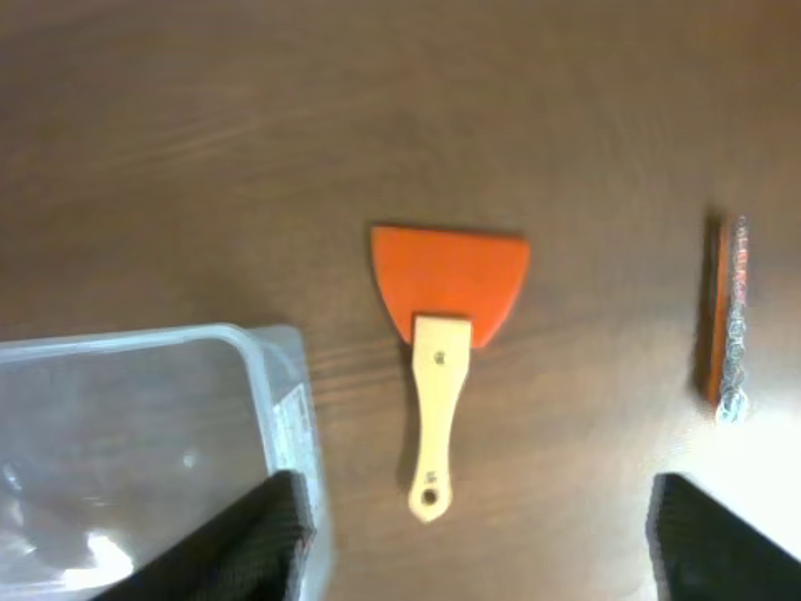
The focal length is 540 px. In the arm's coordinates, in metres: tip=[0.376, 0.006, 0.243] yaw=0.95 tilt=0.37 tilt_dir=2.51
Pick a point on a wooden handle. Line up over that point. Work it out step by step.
Wooden handle: at (441, 334)
Going straight down, the gripper lands at: (472, 333)
Offset right in the image ≈ -0.019 m
Offset up in the image ≈ 0.000 m
Image right, in the arm's axes = (cos(yaw), sin(yaw)) = (cos(0.95), sin(0.95)) = (0.582, 0.813)
Image up, in the arm's axes = (-sin(yaw), cos(yaw)) = (-0.813, 0.582)
Move = offset right × image right + offset up × image up = -0.019 × (0.582, 0.813) + 0.000 × (-0.813, 0.582) = (-0.011, -0.015) m
New position = tip + move = (0.376, 0.006) + (-0.011, -0.015) = (0.365, -0.009) m
Length of the move = √((-0.011)² + (-0.015)²) = 0.019 m
Lined up before the move (within 0.02 m)? 0.019 < 0.02, so yes
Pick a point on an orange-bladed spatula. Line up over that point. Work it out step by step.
Orange-bladed spatula: at (449, 272)
Going straight down, the gripper lands at: (472, 333)
Offset right in the image ≈ -0.015 m
Offset up in the image ≈ 0.038 m
Image right, in the arm's axes = (cos(yaw), sin(yaw)) = (cos(0.95), sin(0.95)) = (0.582, 0.813)
Image up, in the arm's axes = (-sin(yaw), cos(yaw)) = (-0.813, 0.582)
Move = offset right × image right + offset up × image up = -0.015 × (0.582, 0.813) + 0.038 × (-0.813, 0.582) = (-0.040, 0.010) m
New position = tip + move = (0.376, 0.006) + (-0.040, 0.010) = (0.336, 0.016) m
Length of the move = √((-0.040)² + 0.010²) = 0.041 m
Lined up before the move (within 0.02 m)? 0.041 ≥ 0.02, so no
